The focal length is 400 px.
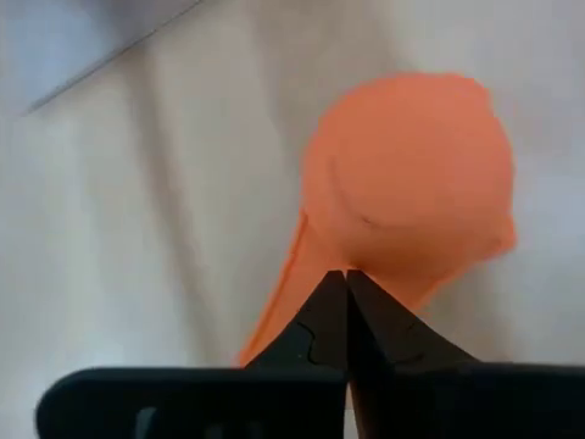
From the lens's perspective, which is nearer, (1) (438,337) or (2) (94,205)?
(1) (438,337)

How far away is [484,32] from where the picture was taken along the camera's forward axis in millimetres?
122

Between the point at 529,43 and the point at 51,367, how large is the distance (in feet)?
0.689

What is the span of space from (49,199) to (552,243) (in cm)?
19.2

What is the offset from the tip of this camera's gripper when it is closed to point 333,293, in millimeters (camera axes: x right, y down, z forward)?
(-4, -2, -19)

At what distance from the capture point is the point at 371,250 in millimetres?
113

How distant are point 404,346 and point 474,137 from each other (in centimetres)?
7.4

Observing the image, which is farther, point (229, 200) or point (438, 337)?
point (229, 200)

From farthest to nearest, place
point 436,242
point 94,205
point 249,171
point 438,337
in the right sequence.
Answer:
point 94,205 → point 249,171 → point 436,242 → point 438,337

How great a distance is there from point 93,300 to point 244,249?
70 millimetres

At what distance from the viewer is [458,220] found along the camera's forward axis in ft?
0.355

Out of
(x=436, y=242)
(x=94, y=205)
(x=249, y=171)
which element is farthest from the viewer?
(x=94, y=205)

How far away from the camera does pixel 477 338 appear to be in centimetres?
11.2

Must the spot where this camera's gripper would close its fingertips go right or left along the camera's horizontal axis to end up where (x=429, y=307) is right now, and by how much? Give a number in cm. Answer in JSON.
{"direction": "right", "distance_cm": 2.8}

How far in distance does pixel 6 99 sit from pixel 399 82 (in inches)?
7.28

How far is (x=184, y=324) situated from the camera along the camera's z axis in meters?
0.144

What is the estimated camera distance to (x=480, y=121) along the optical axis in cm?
11.4

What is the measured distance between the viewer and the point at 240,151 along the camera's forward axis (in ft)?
0.478

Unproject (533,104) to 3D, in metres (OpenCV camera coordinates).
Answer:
(0.072, -0.034, 0.115)

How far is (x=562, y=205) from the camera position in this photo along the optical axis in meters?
0.109

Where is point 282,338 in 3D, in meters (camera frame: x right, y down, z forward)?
(-0.002, 0.021, 0.068)

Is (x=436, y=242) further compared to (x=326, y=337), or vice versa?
(x=436, y=242)

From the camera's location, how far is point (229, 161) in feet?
0.481

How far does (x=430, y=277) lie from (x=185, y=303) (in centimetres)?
8.6

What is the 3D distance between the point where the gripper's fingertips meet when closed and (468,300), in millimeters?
39

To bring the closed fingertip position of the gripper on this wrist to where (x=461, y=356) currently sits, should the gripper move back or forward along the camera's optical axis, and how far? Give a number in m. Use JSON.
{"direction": "back", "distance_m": 0.047}

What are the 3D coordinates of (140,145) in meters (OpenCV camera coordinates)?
(-0.061, -0.030, 0.162)
